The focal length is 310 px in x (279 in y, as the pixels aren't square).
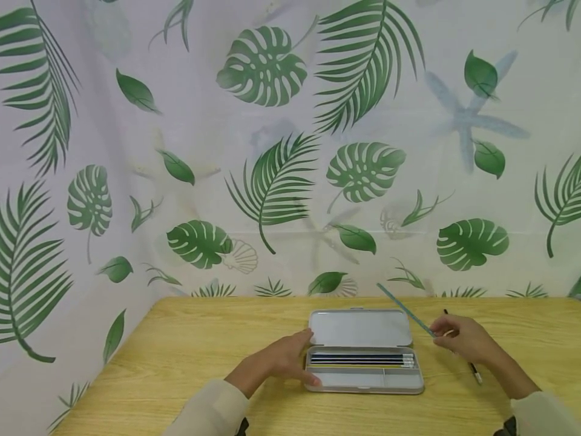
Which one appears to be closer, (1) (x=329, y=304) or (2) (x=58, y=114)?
(2) (x=58, y=114)

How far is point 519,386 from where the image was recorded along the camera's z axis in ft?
1.28

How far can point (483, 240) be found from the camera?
0.63 m

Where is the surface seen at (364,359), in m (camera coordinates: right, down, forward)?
(0.136, 0.290, 0.570)

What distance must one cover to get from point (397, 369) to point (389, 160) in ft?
1.36

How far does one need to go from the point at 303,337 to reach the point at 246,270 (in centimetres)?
24.7

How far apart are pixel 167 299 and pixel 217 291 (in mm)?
135

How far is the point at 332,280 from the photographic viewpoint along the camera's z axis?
73.0 centimetres

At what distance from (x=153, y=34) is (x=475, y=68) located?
20.46 inches

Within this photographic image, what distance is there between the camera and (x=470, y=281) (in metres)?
0.68

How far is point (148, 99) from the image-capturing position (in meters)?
0.57

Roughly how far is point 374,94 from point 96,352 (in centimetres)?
72.0

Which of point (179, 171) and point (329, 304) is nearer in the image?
point (179, 171)

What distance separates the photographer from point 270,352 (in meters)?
0.50

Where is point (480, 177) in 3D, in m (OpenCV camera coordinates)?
(0.355, -0.083, 0.563)

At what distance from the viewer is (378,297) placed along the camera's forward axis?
2.453 feet

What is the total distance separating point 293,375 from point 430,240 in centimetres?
39.6

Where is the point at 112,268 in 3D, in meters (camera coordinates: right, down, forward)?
(-0.334, 0.106, 0.614)

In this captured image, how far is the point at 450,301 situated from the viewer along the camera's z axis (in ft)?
2.29

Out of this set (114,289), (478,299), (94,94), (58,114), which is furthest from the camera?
(478,299)

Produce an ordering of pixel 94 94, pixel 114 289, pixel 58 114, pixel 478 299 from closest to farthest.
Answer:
pixel 58 114, pixel 94 94, pixel 114 289, pixel 478 299

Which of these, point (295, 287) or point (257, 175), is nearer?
point (257, 175)

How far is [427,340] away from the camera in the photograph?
58.1 cm
